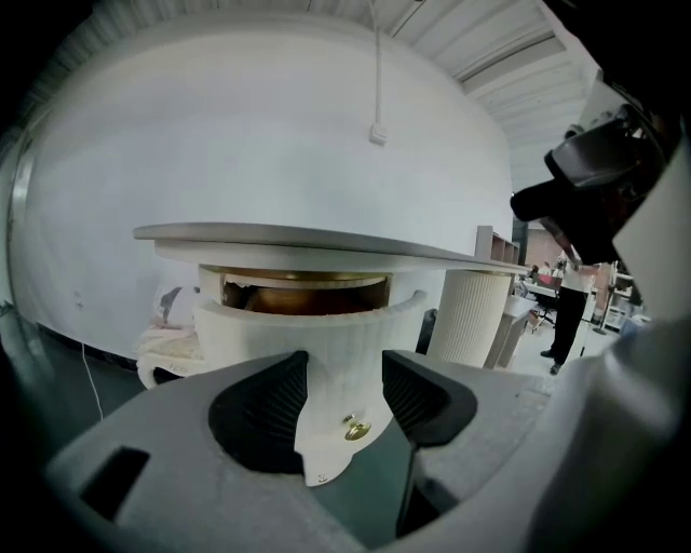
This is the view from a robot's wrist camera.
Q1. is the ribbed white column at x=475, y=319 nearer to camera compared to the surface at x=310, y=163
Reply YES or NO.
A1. YES

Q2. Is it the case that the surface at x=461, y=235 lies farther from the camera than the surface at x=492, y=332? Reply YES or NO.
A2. YES

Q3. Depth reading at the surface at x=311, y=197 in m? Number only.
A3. 0.65

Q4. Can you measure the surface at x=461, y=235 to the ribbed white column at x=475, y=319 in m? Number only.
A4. 0.77

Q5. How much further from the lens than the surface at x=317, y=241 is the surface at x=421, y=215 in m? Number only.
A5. 0.79

